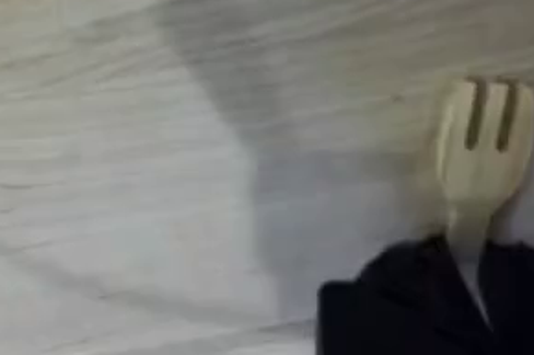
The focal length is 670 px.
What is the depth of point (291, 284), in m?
0.214
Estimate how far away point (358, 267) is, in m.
0.210
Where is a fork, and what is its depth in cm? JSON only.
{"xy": [481, 162], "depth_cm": 20.0}
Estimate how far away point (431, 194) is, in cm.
19.8
